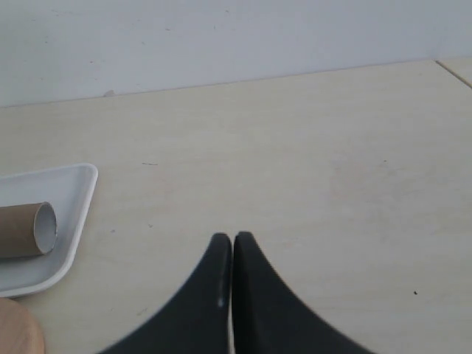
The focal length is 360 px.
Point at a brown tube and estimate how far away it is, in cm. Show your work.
Pixel: (28, 225)
Endpoints: (25, 204), (29, 255)
Size in pixels = sqrt((29 - 25)^2 + (255 - 204)^2) = 51 px
Actual size: about 4.7 cm
Distance from the camera = focal length * actual size / size in pixels = 360 * 4.7 / 51 = 33.2 cm
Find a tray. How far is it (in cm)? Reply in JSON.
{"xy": [68, 186], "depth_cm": 45.1}
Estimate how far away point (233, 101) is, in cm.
60.3
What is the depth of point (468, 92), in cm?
53.8
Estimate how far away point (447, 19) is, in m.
0.615
